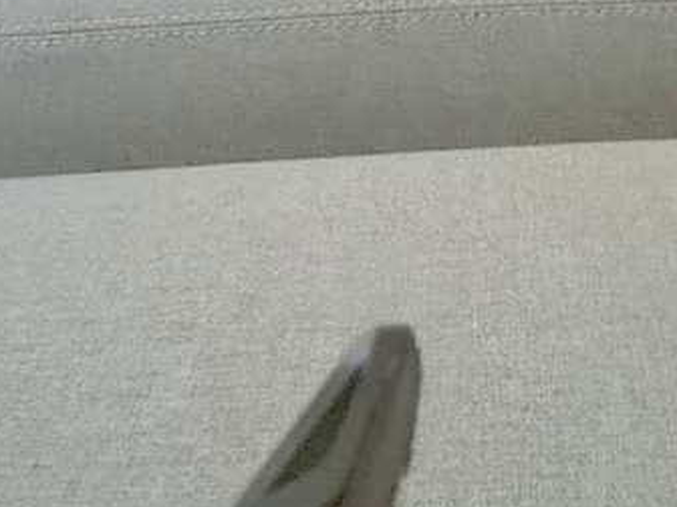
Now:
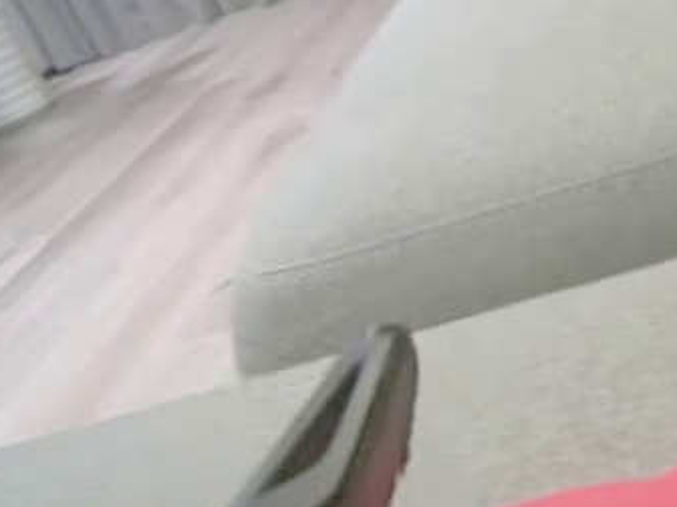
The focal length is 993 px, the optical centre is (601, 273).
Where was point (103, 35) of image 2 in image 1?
out of view
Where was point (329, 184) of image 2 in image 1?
out of view
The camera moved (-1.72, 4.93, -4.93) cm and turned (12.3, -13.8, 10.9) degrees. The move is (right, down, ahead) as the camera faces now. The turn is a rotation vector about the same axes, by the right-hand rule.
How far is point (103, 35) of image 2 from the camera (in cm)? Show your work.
Same point in image 1: out of view, so can't triangulate
Depth ≈ 392.2 cm
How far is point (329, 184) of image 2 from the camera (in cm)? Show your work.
Same point in image 1: out of view, so can't triangulate
Depth ≈ 65.4 cm
